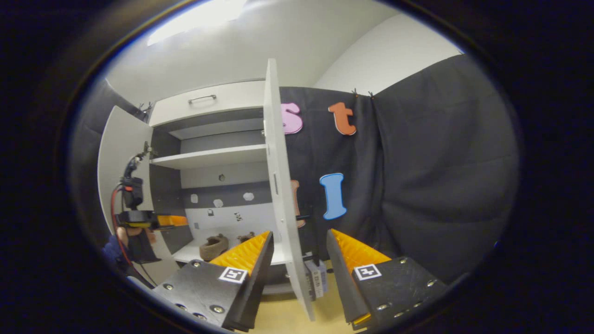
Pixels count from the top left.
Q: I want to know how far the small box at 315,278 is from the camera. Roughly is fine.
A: By my estimate, the small box at 315,278 is 436 mm from the camera.
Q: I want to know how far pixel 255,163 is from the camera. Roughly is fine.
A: Pixel 255,163 has a depth from the camera of 698 mm.
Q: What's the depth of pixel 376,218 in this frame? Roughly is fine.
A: The picture puts pixel 376,218 at a depth of 814 mm.
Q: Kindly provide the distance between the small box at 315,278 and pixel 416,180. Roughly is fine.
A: From the small box at 315,278 to pixel 416,180 it is 741 mm.
